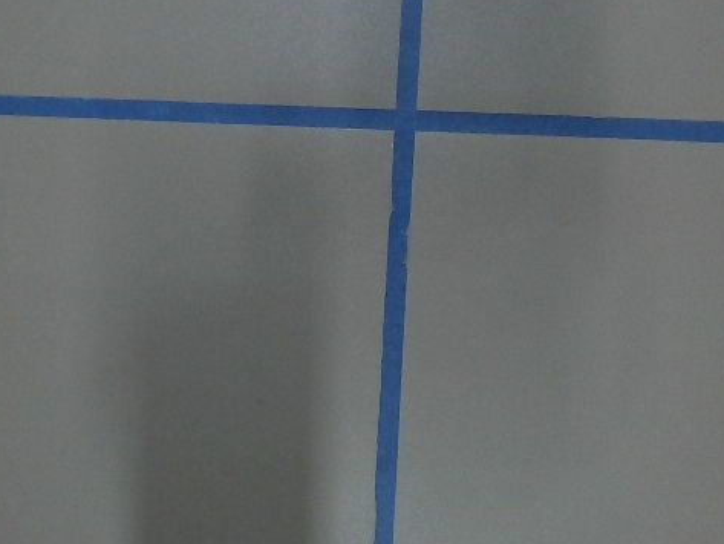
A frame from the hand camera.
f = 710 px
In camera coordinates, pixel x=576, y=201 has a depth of 33.6 cm.
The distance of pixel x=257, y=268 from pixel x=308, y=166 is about 5.5 cm.
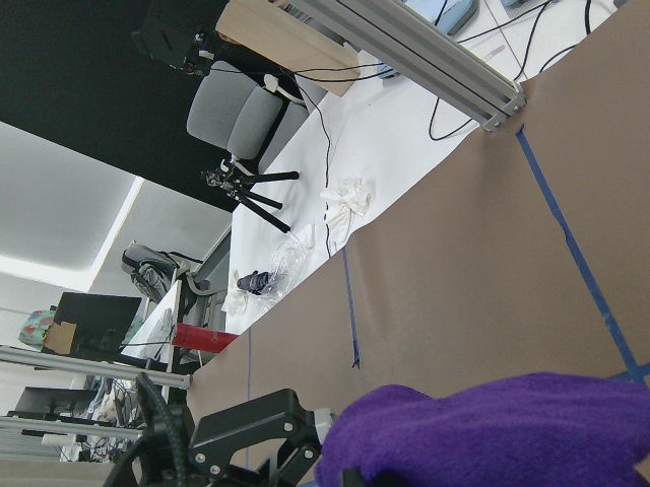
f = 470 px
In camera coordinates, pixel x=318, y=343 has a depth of 91.4 cm.
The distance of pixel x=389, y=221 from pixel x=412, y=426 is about 68.2 cm.
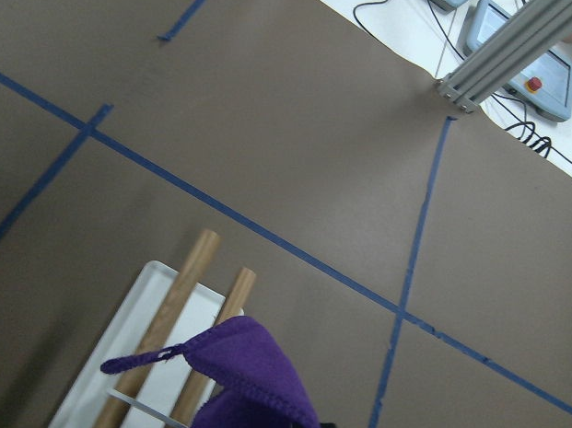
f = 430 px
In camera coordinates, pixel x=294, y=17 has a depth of 63.6 cm.
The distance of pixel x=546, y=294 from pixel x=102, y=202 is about 60.5 cm.
